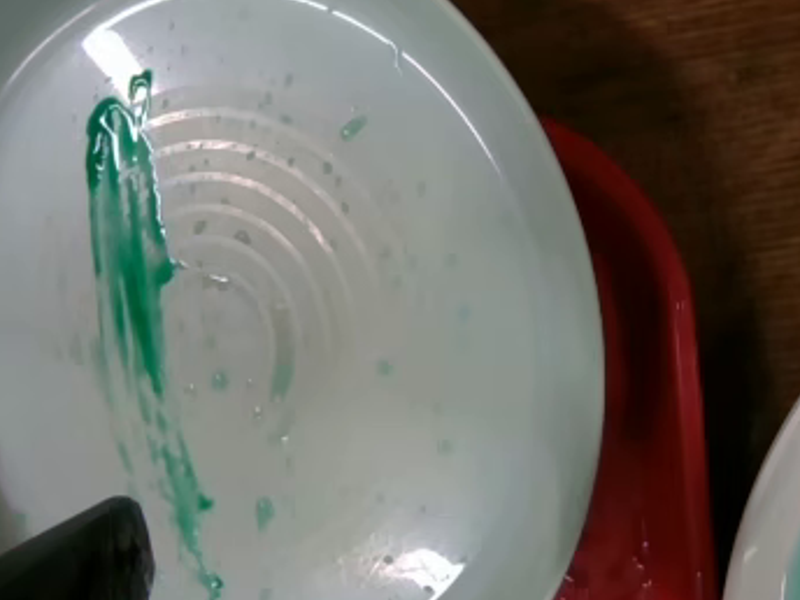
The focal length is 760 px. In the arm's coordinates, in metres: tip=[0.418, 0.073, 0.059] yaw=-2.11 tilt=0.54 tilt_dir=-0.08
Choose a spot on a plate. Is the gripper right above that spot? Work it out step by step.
Plate: pixel (217, 287)
Spot straight below the gripper: (569, 470)
Gap right in the image ≈ -0.082 m
Gap up in the image ≈ 0.032 m
Image right, in the arm's axes = (cos(yaw), sin(yaw)) = (cos(-2.11), sin(-2.11)) = (-0.513, -0.858)
Image up, in the arm's axes = (-sin(yaw), cos(yaw)) = (0.858, -0.513)
Move = gap right × image right + gap up × image up = -0.082 × (-0.513, -0.858) + 0.032 × (0.858, -0.513) = (0.070, 0.054) m
Goal = tip + move = (0.418, 0.073) + (0.070, 0.054) = (0.488, 0.127) m
Length of the move = √(0.070² + 0.054²) = 0.088 m
Lined up (within 0.02 m)? 0.088 ≥ 0.02, so no
